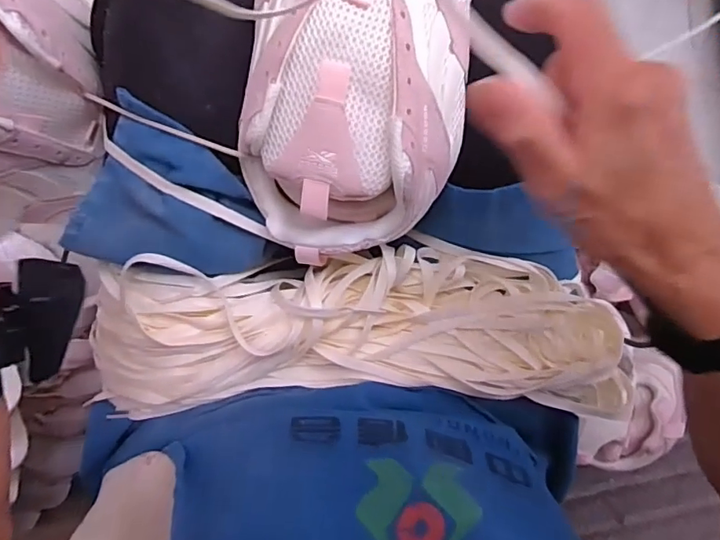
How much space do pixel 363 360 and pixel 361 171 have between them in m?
0.141

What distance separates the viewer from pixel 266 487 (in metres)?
0.280

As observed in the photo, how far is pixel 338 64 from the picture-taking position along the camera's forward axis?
0.277 m

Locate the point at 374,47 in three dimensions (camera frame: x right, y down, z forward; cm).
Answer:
(0.8, -11.8, 27.8)

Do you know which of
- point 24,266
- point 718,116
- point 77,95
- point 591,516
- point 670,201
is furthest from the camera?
point 718,116

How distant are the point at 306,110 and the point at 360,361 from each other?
173mm

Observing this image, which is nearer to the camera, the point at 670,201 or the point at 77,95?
the point at 670,201

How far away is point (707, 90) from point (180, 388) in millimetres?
855

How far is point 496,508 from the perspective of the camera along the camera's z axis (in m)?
0.279

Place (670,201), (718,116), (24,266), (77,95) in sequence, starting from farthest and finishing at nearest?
(718,116), (77,95), (24,266), (670,201)

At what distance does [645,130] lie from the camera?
201 mm

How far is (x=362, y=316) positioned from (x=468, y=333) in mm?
74

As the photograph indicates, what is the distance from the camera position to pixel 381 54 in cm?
27.9

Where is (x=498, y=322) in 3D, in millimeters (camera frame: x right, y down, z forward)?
(95, 36, 358)

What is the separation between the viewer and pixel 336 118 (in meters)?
0.281

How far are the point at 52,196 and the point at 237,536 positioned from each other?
0.932 ft

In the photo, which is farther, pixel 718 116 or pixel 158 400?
pixel 718 116

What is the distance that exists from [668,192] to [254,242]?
243 mm

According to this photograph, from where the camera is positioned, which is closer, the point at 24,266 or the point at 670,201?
the point at 670,201

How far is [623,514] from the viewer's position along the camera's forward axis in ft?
2.250

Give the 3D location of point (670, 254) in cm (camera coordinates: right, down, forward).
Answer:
(12.7, -0.6, 21.4)

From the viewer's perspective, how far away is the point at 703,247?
21.4 centimetres

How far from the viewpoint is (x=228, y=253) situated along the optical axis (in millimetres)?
350
